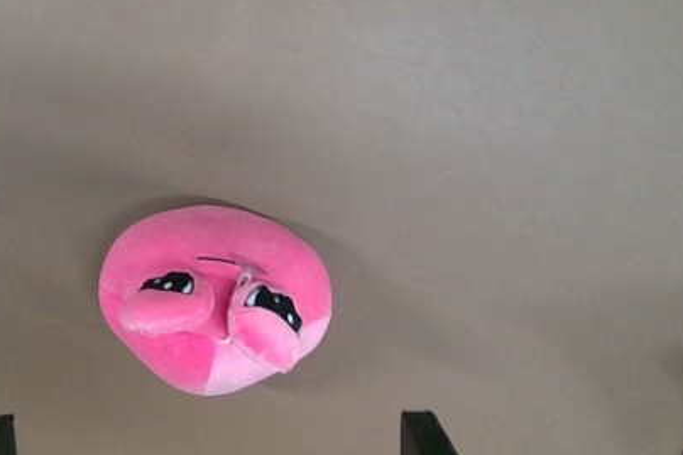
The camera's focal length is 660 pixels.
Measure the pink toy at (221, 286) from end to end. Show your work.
True span ≈ 15.2 cm
Edges: (144, 364), (282, 226)
Span in pixels = √((282 − 144)² + (364 − 226)²) = 195 px
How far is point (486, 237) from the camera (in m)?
0.579
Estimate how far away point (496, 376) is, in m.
0.598
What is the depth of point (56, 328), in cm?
63.5
